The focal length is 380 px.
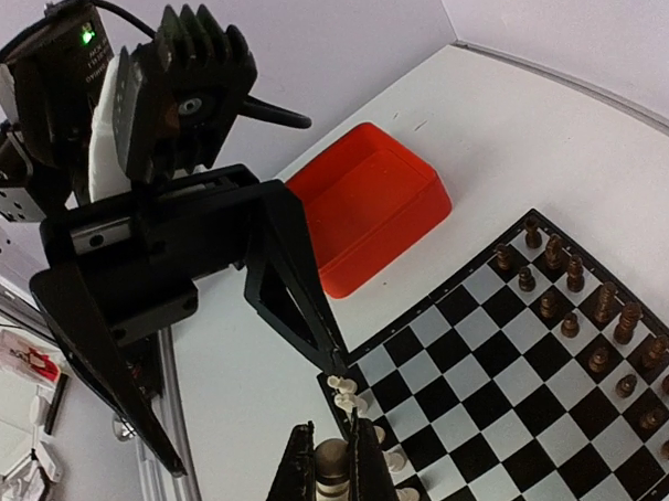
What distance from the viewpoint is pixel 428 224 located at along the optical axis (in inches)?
16.44

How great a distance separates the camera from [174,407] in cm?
47.2

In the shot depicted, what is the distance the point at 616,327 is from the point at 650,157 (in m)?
0.218

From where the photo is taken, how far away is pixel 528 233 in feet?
1.050

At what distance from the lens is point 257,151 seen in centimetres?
64.1

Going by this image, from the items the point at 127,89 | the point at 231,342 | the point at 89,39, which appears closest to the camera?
the point at 127,89

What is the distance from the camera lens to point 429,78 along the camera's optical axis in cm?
59.6

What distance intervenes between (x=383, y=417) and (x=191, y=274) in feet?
0.753

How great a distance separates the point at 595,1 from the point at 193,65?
484 millimetres

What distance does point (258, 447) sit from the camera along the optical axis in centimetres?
37.9

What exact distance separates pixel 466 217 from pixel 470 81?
0.900 feet

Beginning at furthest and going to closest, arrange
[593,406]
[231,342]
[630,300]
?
[231,342] > [630,300] > [593,406]

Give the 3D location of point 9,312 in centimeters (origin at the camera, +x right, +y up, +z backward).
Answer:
(-67.1, -13.1, -57.6)

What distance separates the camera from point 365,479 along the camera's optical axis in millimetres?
67

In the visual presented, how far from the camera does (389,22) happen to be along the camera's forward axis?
590 mm

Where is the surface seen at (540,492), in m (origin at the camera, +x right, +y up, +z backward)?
(0.153, -0.181, -0.214)

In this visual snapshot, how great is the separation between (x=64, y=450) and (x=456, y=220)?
816mm

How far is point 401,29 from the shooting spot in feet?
1.983

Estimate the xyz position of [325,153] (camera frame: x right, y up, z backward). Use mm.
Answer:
(-13, 136, -522)

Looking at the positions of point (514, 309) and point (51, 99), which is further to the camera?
point (514, 309)

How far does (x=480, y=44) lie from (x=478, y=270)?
19.47 inches

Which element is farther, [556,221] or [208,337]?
[208,337]

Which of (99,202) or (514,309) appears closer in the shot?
(99,202)
